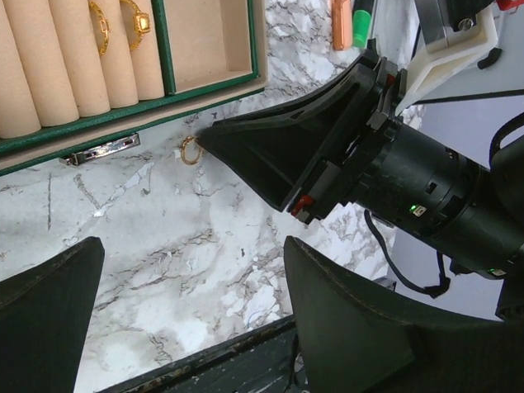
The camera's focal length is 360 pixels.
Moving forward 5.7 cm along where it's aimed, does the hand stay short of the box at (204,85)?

yes

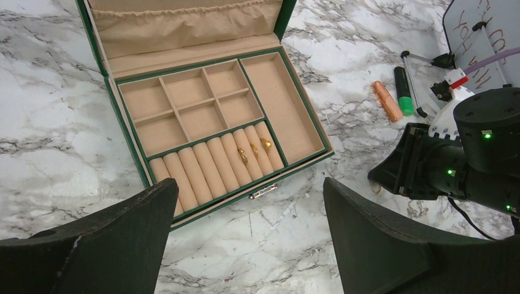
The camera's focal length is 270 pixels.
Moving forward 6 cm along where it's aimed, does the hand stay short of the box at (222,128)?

yes

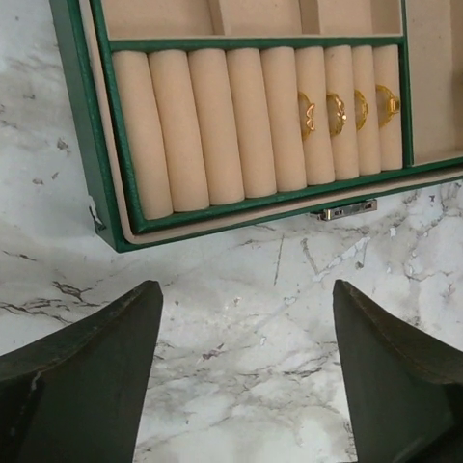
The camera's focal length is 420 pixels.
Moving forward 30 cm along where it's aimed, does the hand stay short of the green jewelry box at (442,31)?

no

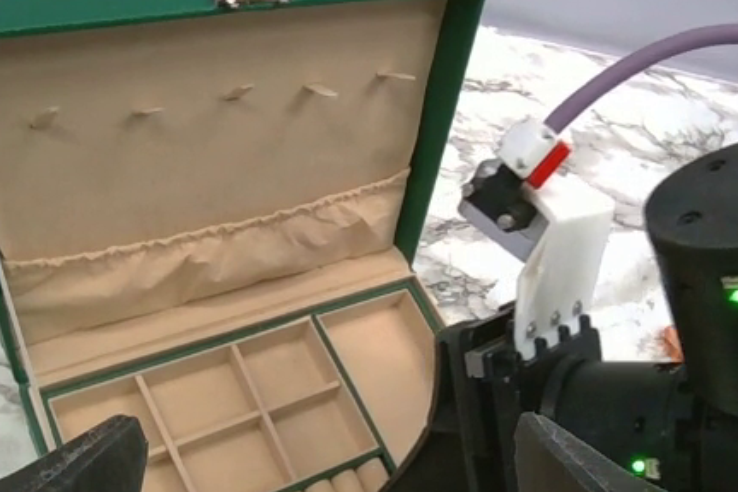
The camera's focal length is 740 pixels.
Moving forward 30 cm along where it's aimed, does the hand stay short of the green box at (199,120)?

no

